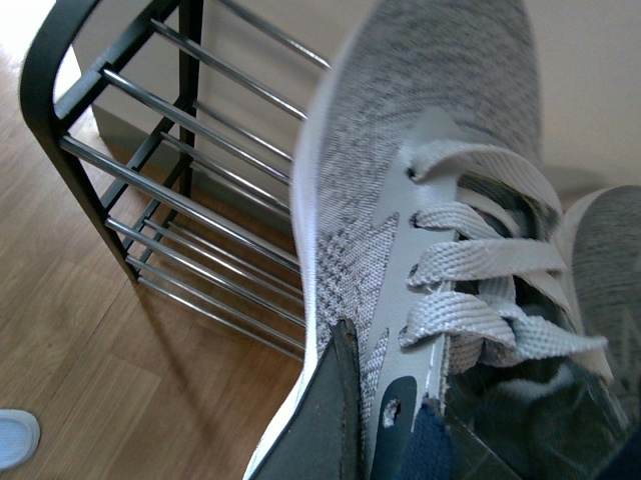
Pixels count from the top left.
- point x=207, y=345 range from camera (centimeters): 70.4
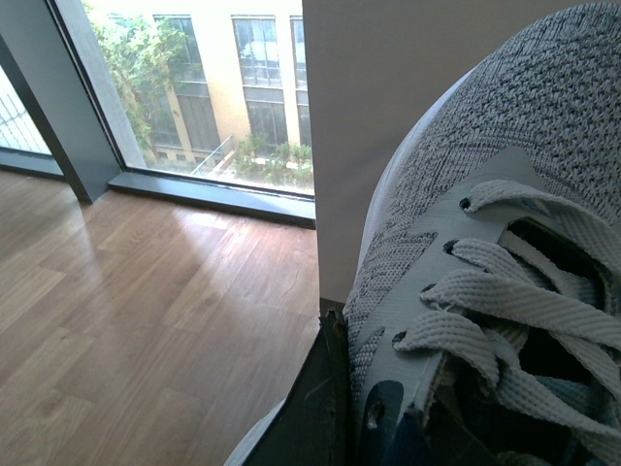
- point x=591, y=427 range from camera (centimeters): 7.4
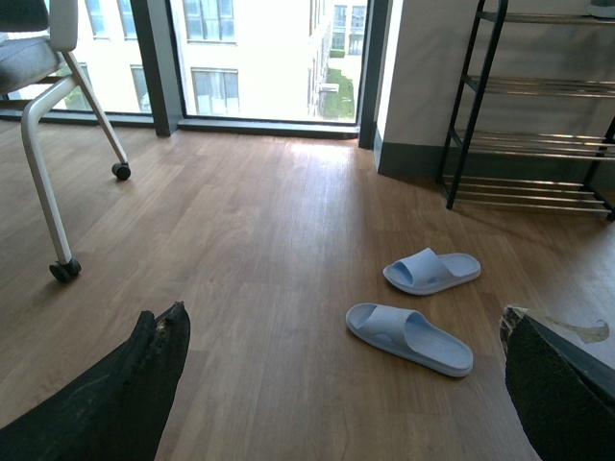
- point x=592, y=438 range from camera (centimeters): 7.1
